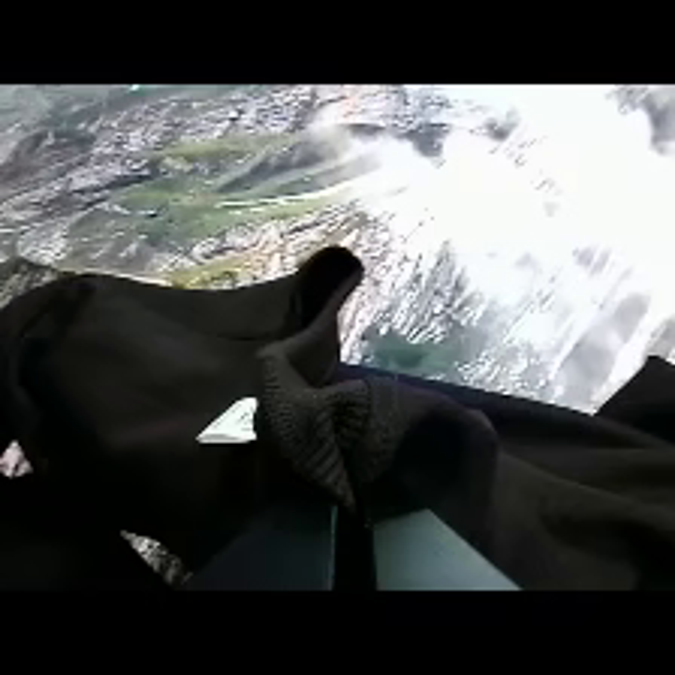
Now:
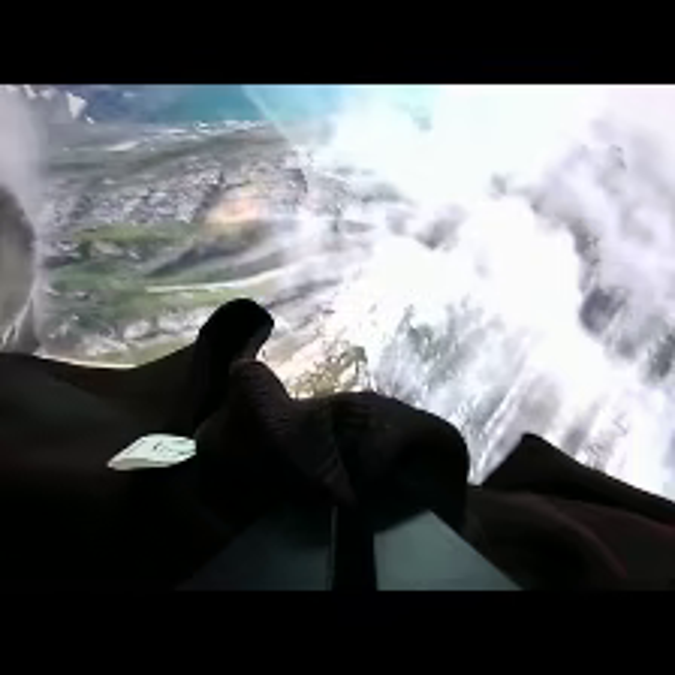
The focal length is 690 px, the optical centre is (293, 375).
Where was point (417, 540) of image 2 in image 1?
on the gripper
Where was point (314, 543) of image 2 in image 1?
on the gripper
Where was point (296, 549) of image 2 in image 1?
on the gripper
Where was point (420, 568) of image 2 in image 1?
on the gripper
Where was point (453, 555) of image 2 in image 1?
on the gripper
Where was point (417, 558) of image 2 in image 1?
on the gripper
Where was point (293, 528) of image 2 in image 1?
on the gripper
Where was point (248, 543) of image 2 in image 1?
on the gripper
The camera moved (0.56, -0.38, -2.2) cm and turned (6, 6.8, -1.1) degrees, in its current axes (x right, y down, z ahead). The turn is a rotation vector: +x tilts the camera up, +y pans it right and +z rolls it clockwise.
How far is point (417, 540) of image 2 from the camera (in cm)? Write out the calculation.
In image 1: it moves with the camera, so can't triangulate
Estimated depth ≈ 11.9 cm
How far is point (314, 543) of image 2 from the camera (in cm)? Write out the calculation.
In image 1: it moves with the camera, so can't triangulate
Estimated depth ≈ 11.8 cm
